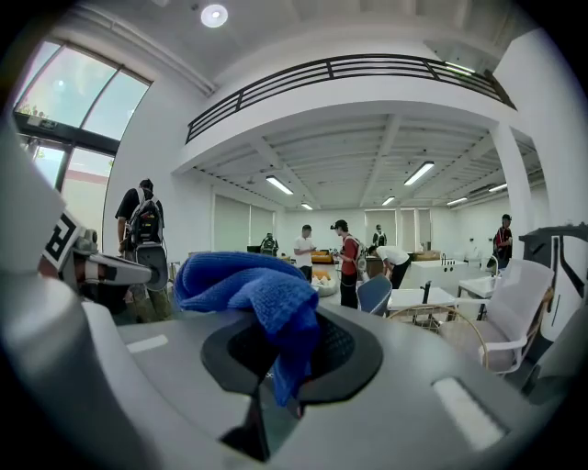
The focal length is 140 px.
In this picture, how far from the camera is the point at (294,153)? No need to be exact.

About 2.4 m.

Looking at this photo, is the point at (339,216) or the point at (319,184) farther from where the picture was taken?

The point at (339,216).

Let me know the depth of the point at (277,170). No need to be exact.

About 2.8 m.

